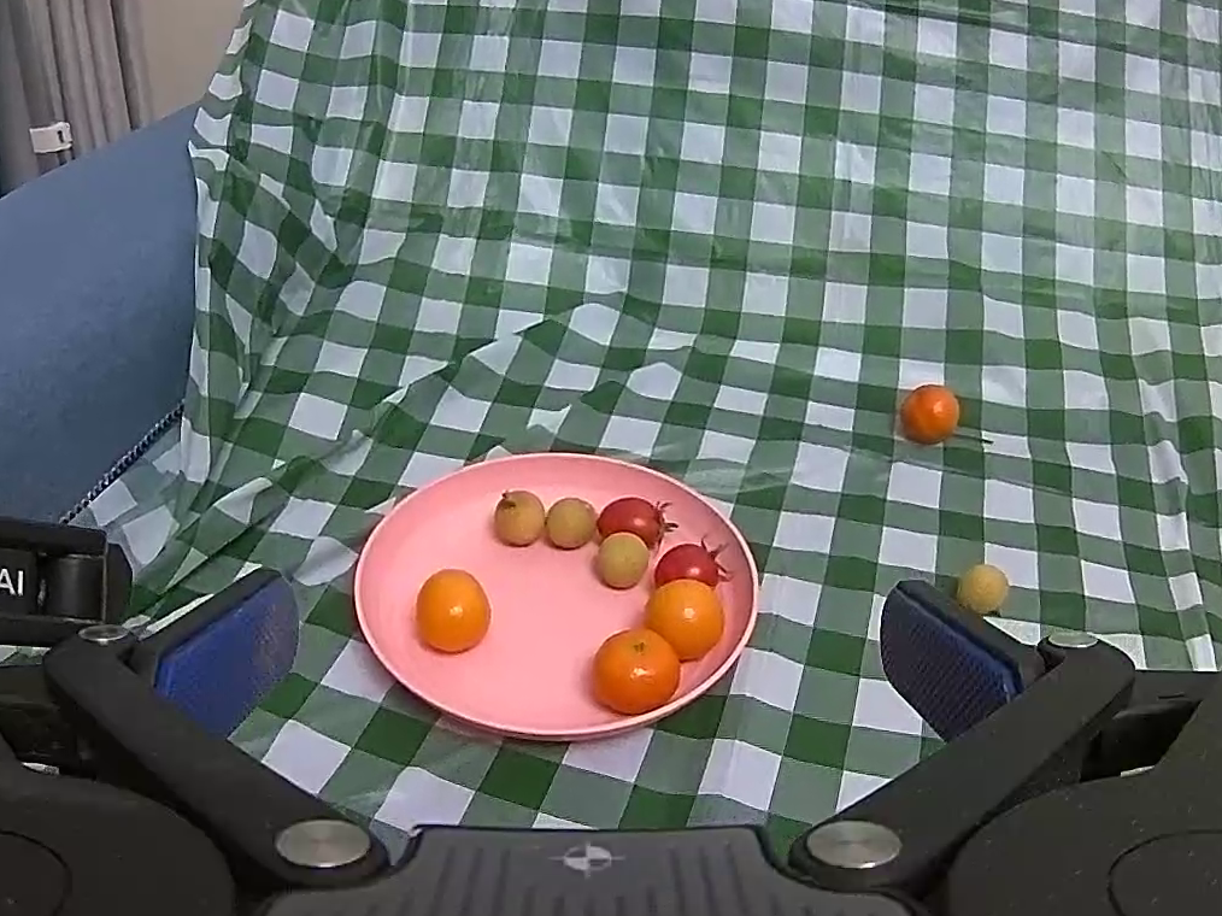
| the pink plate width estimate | 195 mm |
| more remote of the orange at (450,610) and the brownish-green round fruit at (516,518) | the brownish-green round fruit |
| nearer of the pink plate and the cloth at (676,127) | the pink plate |
